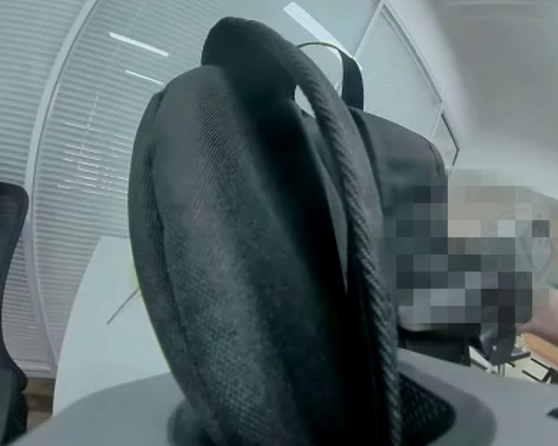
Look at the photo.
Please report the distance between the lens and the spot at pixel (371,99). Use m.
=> ~1.14 meters
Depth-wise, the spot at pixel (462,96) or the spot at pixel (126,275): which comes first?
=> the spot at pixel (126,275)
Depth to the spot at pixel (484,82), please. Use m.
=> ~1.76 meters
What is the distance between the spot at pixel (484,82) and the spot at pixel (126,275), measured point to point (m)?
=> ~3.79 meters
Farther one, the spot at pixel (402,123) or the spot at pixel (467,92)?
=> the spot at pixel (467,92)
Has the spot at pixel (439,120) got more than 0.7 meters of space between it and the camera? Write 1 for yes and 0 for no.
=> 1
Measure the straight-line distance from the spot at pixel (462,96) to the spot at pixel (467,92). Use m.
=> ~0.16 meters
